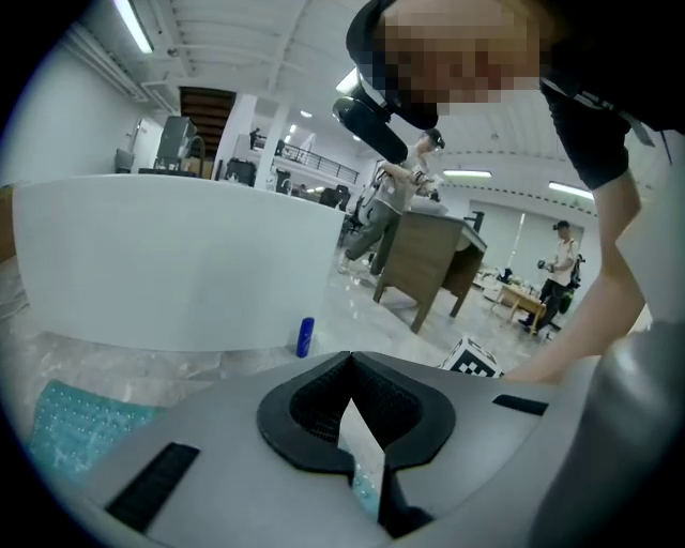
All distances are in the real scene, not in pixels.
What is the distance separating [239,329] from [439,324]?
133.4cm

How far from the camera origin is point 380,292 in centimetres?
126.0

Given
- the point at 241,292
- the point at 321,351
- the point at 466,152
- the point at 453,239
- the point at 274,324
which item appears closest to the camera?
the point at 241,292

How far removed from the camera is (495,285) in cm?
340.3

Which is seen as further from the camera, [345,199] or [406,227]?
[345,199]

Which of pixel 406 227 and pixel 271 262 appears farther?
pixel 406 227

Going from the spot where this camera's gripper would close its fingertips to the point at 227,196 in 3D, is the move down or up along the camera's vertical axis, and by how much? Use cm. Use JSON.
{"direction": "up", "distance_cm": 24.7}

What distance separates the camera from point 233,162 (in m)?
2.375

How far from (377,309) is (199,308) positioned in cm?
105.3

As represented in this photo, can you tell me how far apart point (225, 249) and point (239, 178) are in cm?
323.7

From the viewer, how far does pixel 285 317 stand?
1.863 ft

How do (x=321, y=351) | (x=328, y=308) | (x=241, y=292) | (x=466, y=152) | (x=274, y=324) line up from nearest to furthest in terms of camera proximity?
(x=241, y=292) → (x=274, y=324) → (x=321, y=351) → (x=328, y=308) → (x=466, y=152)

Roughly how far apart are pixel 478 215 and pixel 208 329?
5.420 feet

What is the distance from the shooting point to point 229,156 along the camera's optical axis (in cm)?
268.7

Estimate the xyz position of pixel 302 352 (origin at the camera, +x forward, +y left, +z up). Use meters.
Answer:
(0.570, 0.167, -0.310)

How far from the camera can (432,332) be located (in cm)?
103.1

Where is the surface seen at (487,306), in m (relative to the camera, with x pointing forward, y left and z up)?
(2.229, -2.424, -0.601)

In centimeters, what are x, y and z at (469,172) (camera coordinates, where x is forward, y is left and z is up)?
(284.0, -282.5, 227.3)

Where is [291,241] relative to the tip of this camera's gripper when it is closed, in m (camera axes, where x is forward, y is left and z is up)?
(0.371, 0.176, 0.147)

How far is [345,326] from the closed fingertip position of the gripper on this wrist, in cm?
79.8

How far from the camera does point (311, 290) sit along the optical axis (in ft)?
1.929

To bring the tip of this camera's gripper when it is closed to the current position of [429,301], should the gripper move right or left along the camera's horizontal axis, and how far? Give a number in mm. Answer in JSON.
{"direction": "right", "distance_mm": 497}

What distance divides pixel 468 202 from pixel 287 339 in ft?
19.360

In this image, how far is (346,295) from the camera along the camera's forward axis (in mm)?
1265

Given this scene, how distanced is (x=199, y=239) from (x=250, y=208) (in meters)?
0.163

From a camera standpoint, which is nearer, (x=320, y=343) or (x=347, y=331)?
(x=320, y=343)

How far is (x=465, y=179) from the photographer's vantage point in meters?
3.758
